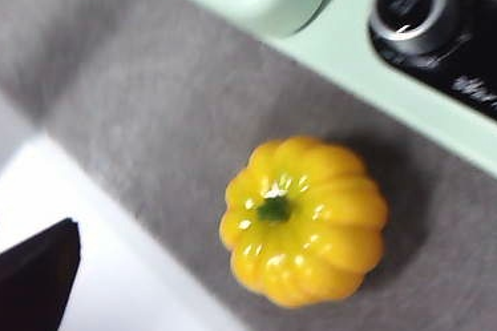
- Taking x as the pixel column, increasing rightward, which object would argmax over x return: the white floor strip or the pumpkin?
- The pumpkin
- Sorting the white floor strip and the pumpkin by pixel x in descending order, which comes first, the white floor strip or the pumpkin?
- The pumpkin
